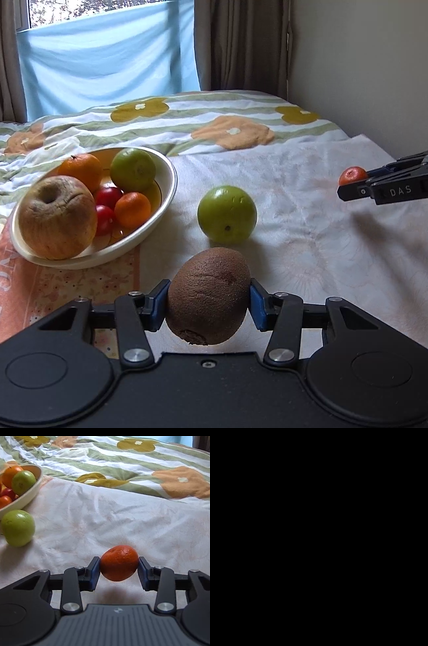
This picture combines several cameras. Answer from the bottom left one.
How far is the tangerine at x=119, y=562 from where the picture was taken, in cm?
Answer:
Around 12.4 centimetres.
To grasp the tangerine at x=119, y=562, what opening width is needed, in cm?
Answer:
That'd be about 3.5 centimetres.
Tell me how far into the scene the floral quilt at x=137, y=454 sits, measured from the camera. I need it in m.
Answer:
I'd estimate 0.867 metres.
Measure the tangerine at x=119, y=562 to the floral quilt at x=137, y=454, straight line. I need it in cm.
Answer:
It's about 86.1 centimetres.
